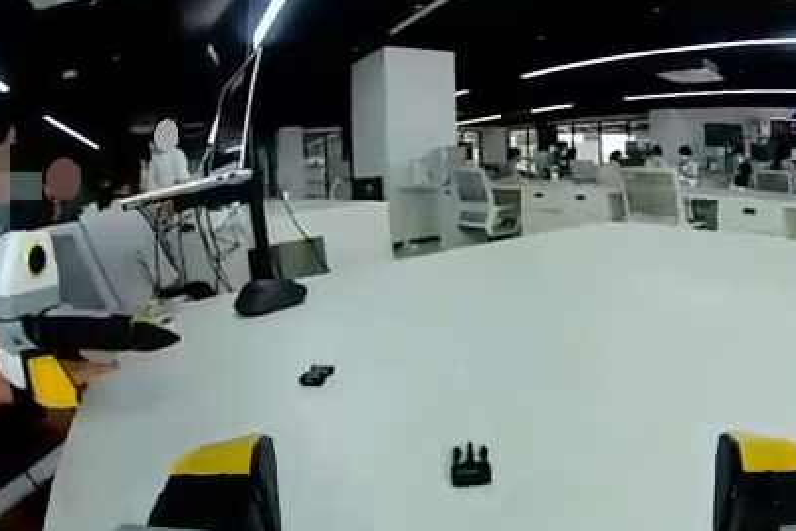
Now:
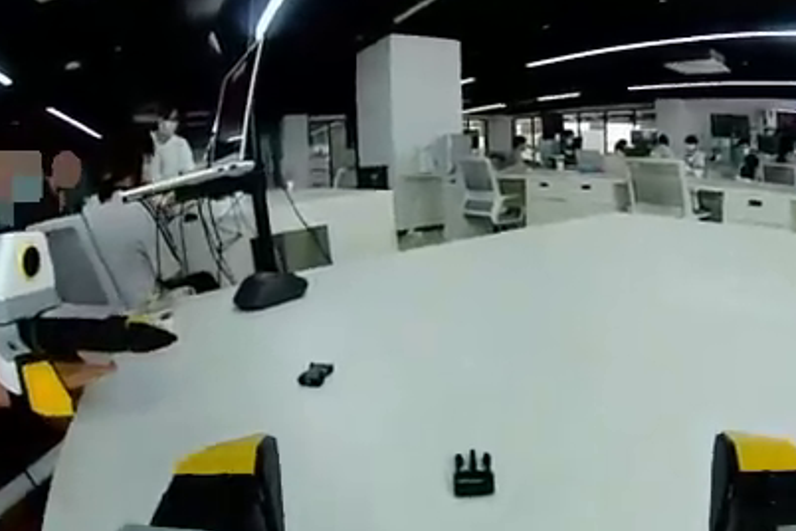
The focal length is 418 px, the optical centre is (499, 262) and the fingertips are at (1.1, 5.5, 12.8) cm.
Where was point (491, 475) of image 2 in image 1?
[488, 466]
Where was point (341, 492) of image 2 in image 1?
[340, 488]
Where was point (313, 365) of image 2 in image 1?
[314, 367]
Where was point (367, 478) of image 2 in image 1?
[366, 472]
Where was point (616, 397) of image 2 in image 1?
[610, 395]
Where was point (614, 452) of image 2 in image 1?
[608, 447]
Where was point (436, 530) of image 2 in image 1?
[434, 523]
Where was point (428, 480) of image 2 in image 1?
[426, 473]
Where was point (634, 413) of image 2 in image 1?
[627, 410]
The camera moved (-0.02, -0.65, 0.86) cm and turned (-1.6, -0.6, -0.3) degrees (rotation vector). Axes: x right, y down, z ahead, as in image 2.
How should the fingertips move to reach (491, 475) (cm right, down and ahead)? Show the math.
Match in image 1: (488, 466)
Lens distortion: too large to triangulate
Depth ≈ 18.9 cm
Right of the camera ≈ -0.4 cm
Down from the camera ≈ 10.6 cm
Offset = (right, down, depth) − fingertips = (-0.4, 10.6, 18.9) − (1.1, 5.5, 12.8) = (-1.5, 5.1, 6.1) cm
Between the fingers? no
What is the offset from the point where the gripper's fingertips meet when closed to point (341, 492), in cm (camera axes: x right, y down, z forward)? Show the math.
Match in image 1: (340, 488)
Lens distortion: too large to triangulate
Depth ≈ 18.4 cm
Right of the camera ≈ -8.3 cm
Down from the camera ≈ 12.1 cm
Offset = (right, down, depth) − fingertips = (-8.3, 12.1, 18.4) − (1.1, 5.5, 12.8) = (-9.4, 6.6, 5.6) cm
Between the fingers? no
